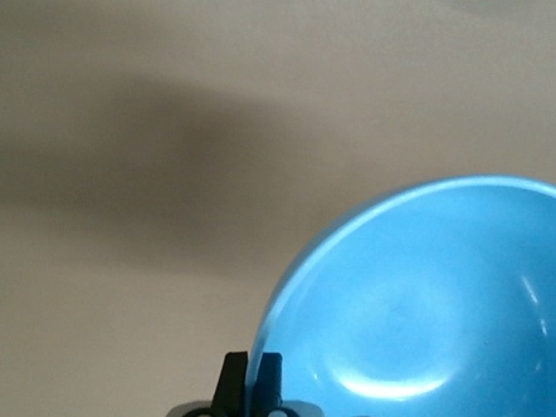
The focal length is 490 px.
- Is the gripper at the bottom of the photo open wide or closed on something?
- It is closed on the rim of a blue bowl.
- How far into the scene is pixel x=172, y=239, counting from the camera?
- 0.369 m
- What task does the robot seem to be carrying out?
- Holding or moving a bowl
- Identify the one closer to the camera: the held bowl located at x=463, y=335 or pixel x=316, y=219.
- the held bowl located at x=463, y=335
- What is the distance between the held bowl located at x=463, y=335 and pixel x=313, y=168, measured point to point?
- 0.207 m
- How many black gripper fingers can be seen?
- Two fingers
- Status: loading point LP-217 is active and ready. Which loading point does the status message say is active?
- The active loading point is LP-217.
- Depth reading at pixel x=253, y=5?
- 0.305 m
